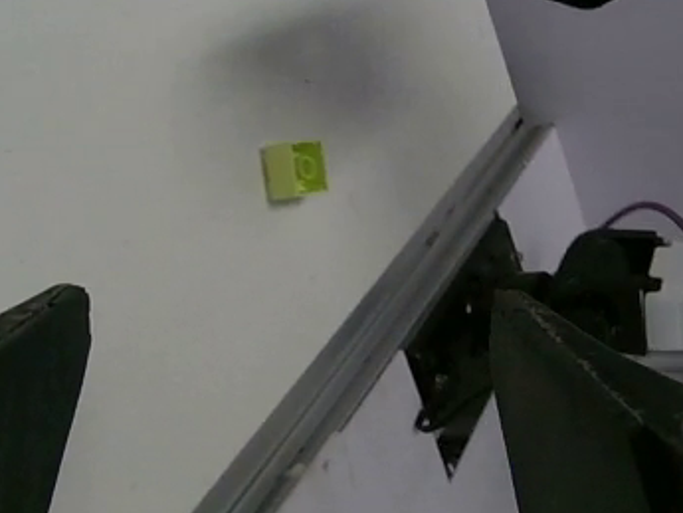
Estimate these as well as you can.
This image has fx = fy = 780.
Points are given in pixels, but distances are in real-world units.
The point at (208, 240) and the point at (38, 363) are 290 mm apart.
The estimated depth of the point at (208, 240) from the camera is 412 mm.
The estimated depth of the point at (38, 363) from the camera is 124 mm.
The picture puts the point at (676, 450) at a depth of 75 mm.
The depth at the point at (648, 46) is 745 mm.
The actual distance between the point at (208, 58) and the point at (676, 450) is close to 382 mm.
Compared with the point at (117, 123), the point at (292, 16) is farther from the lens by 115 mm.
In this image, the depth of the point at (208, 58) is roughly 420 mm.
